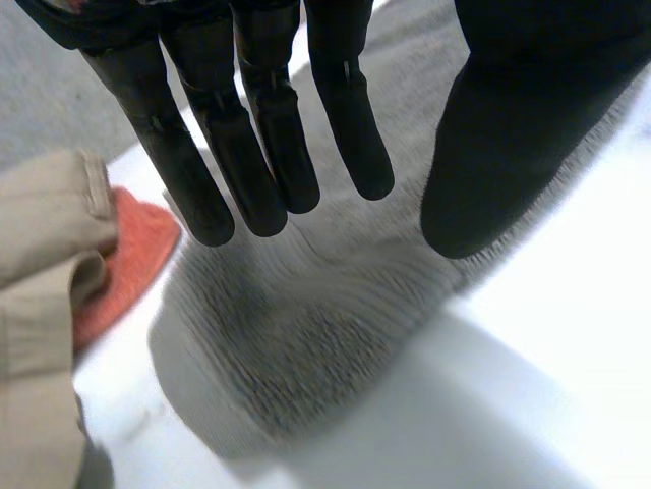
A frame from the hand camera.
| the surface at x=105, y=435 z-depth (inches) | 8.2 |
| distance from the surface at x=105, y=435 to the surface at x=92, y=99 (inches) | 22.8 |
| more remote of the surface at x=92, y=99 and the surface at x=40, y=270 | surface at x=92, y=99 |
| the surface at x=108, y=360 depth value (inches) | 9.6 |
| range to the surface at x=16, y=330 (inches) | 8.9 |
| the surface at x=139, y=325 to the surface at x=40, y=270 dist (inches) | 3.0 |
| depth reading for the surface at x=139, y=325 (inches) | 10.2 |
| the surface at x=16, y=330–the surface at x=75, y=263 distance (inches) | 2.0 |
